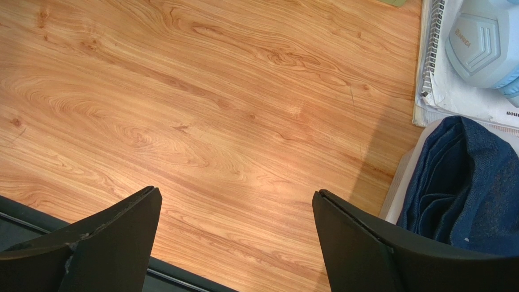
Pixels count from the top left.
[request] If the headphones at column 487, row 36 were shoved to the left across the picture, would it head toward the edge or the middle?
[reply] the middle
[request] From the camera's view, does the headphones at column 487, row 36 add to the count of things on the gripper's left side?
[reply] no
[request] Would the centre of the photo get closer to the navy trousers at column 463, row 211 if the navy trousers at column 463, row 211 were nudged slightly leftward?
[reply] yes
